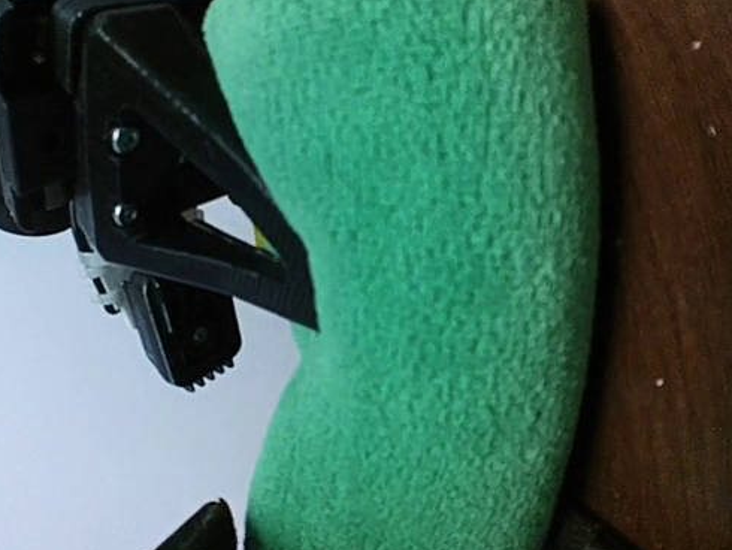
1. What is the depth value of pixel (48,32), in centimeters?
That's 8.9 cm.
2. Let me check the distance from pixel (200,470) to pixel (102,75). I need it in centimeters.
51.6 cm or so.
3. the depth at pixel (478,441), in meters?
About 0.067 m from the camera.
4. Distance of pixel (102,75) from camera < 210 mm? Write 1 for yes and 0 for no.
1
